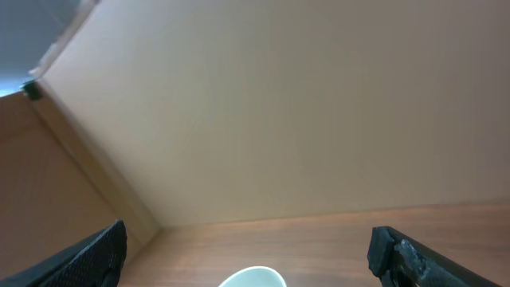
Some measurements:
In the pointing direction, the distance still to close between the jaws and the white bowl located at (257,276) is 26.6 cm.
Before approaching the white bowl, the arm must first move 0.8 cm right and 35.9 cm down.
